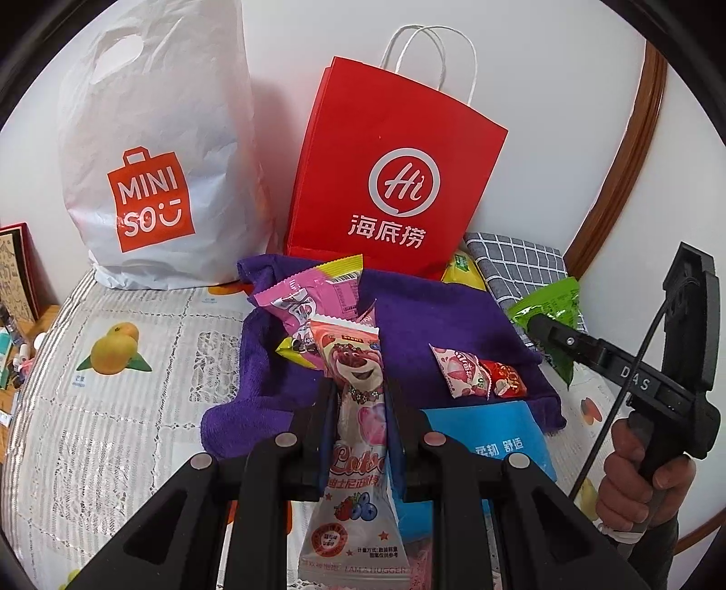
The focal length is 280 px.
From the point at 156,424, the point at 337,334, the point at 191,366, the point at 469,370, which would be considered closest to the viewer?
the point at 337,334

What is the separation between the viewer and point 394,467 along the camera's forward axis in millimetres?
73

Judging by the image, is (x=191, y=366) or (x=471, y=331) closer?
(x=191, y=366)

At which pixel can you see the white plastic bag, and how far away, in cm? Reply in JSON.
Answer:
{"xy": [154, 150], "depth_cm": 16.0}

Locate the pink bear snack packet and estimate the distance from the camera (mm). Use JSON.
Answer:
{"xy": [359, 436], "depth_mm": 92}

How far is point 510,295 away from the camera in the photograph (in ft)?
1.29

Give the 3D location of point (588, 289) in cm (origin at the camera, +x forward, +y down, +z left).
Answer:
(55.1, -6.6, -61.0)

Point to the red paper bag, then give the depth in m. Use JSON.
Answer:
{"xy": [395, 173], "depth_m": 0.273}

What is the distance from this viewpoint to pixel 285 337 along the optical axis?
0.783 feet

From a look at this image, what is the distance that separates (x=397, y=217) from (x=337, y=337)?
0.748 feet

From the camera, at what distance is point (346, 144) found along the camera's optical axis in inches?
9.55

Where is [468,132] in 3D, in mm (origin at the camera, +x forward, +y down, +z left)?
(250, -207, -125)

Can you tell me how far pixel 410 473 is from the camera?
0.06 metres

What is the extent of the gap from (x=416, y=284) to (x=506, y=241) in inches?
9.75

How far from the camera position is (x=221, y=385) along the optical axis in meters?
0.21

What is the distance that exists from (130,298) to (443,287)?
0.41 m

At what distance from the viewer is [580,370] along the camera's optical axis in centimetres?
39.8

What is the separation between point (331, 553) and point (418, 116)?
1.093 ft

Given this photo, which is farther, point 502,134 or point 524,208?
point 524,208

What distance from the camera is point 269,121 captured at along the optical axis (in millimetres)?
285
